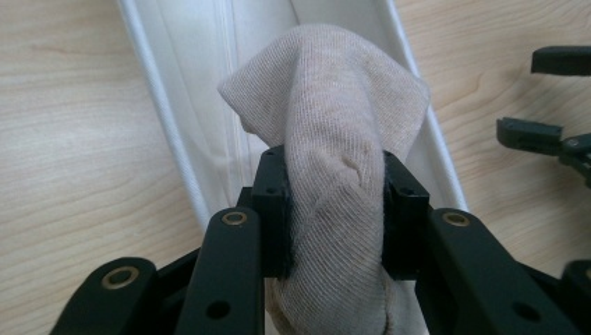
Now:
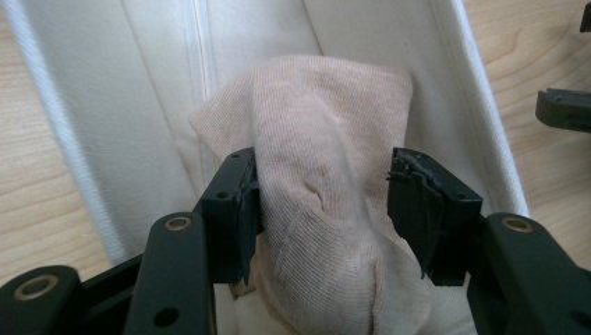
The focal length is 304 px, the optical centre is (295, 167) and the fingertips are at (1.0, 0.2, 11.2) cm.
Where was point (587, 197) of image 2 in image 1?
[545, 210]
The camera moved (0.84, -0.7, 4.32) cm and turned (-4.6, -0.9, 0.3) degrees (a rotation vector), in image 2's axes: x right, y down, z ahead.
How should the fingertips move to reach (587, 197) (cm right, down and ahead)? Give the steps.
In image 1: (545, 210)
Lens distortion: small
Without the rotation = (545, 210) rotated by (4.6, 0.9, -0.3) degrees = (551, 184)
Shift in x = 551 - 587 = -36 px
Pixels from centre = 551 - 295 = 256 px
Depth = (focal length × move right - pixels from centre × move ahead) / shift = (304 × 0.84 - 256 × 4.32) / (-36) = (255.36 - 1105.92) / (-36) = -850.56 / (-36) = 23.6 cm
Right of the camera ≈ 22.9 cm
Down from the camera ≈ 2.3 cm
Offset = (right, down, depth) - fingertips = (22.9, 2.3, 23.6) - (1.0, 0.2, 11.2) = (21.9, 2.1, 12.4) cm
Between the fingers? no
